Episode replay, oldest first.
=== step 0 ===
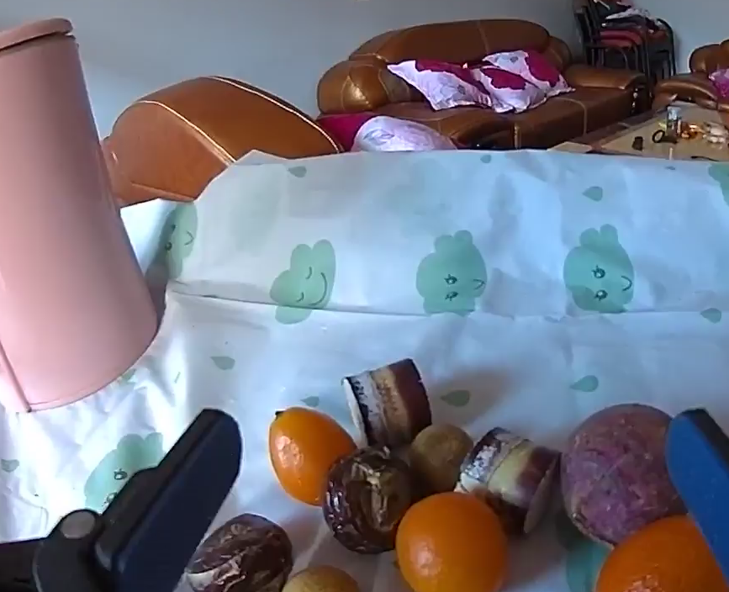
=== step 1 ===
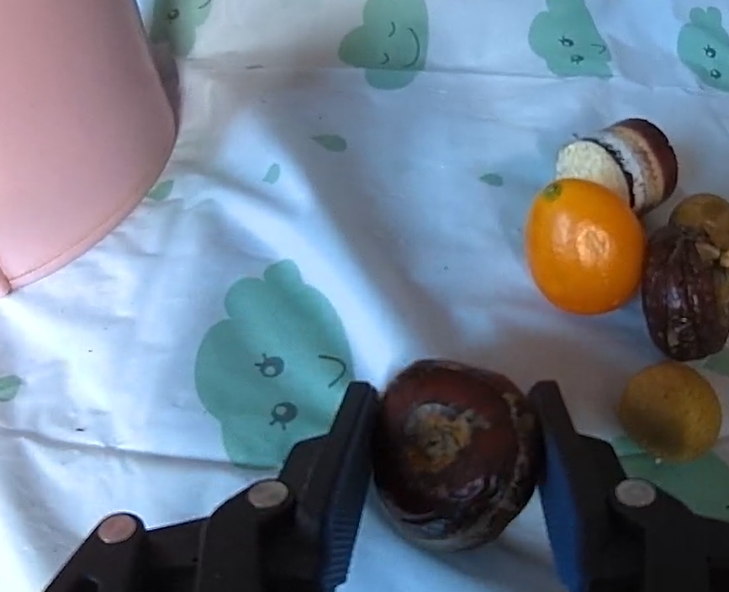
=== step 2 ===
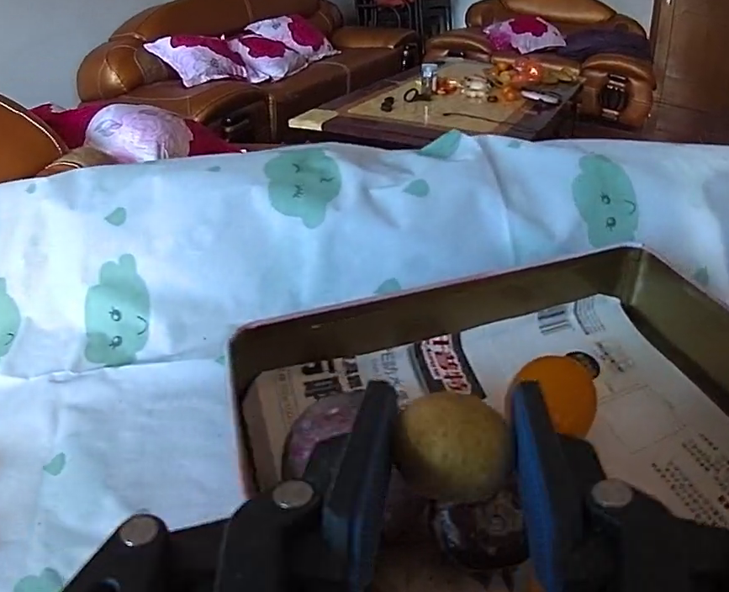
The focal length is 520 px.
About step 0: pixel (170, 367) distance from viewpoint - 28.1 centimetres.
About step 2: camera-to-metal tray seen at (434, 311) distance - 21.9 centimetres.
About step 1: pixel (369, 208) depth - 16.8 centimetres.
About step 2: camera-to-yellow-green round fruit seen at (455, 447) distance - 10.1 centimetres.
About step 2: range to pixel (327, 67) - 262.2 centimetres.
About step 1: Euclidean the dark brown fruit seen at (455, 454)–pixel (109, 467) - 9.4 centimetres.
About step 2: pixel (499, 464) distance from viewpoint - 10.0 centimetres.
